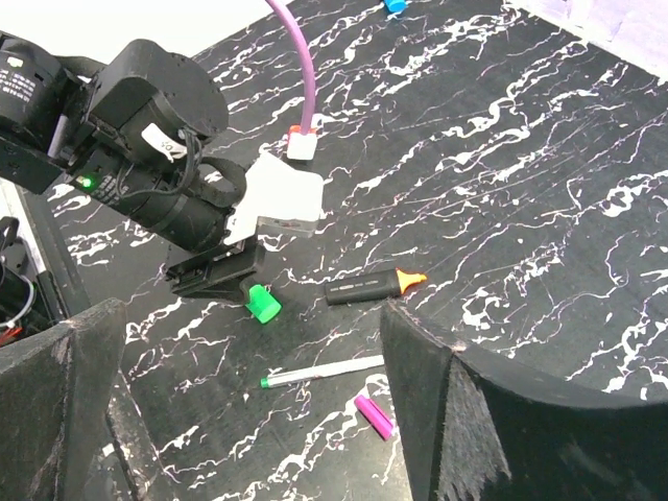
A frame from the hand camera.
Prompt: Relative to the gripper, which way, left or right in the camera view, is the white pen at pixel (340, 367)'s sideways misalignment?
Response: right

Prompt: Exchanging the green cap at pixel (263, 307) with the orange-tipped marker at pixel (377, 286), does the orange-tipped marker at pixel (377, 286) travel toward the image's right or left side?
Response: left

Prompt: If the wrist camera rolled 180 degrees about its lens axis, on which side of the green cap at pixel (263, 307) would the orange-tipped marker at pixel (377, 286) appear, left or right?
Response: left

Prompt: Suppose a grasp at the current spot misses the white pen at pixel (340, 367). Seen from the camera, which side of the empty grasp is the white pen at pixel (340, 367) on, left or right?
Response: right

